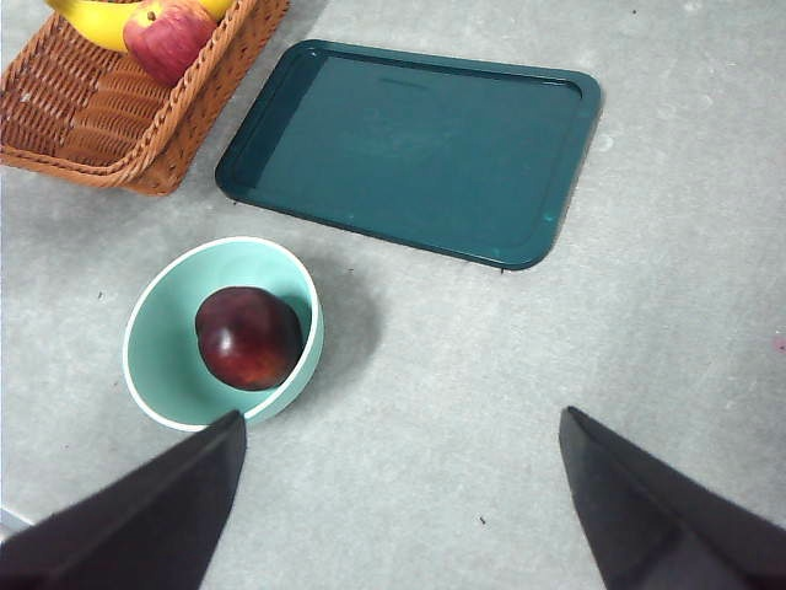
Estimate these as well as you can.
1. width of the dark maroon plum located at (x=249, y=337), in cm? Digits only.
5.9
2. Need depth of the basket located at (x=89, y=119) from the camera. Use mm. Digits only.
497
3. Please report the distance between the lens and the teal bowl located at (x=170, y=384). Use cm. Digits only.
34.5
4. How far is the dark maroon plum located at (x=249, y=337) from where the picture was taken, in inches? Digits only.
12.4
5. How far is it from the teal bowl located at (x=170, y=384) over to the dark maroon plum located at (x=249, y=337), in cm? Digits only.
7.2
